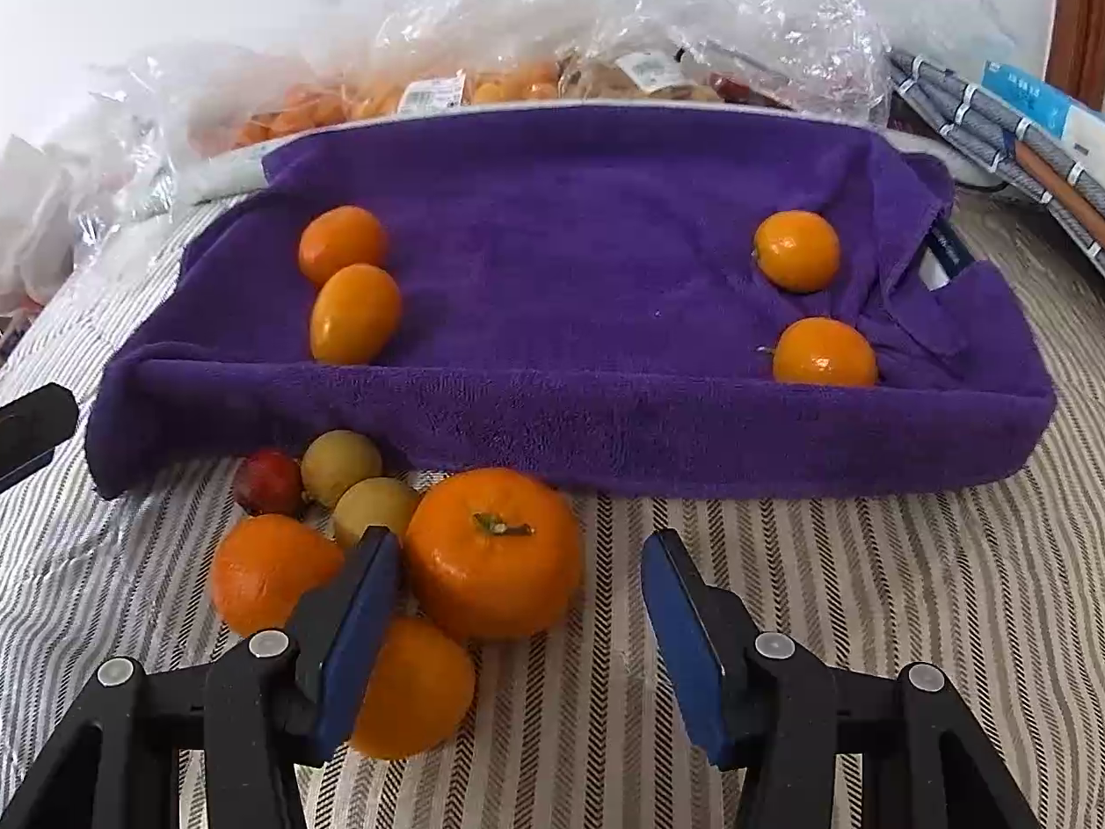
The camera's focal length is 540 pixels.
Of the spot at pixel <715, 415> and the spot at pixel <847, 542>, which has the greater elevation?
spot at pixel <715, 415>
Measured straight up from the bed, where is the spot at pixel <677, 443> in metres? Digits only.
0.023
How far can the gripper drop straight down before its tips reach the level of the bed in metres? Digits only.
0.015
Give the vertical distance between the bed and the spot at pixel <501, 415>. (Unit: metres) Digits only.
0.029
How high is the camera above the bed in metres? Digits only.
0.136
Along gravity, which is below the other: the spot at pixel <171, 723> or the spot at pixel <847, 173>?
spot at pixel <847, 173>
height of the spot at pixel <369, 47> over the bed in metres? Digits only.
0.065
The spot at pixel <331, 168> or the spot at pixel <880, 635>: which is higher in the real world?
spot at pixel <331, 168>
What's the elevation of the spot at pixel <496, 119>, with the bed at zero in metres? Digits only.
0.034
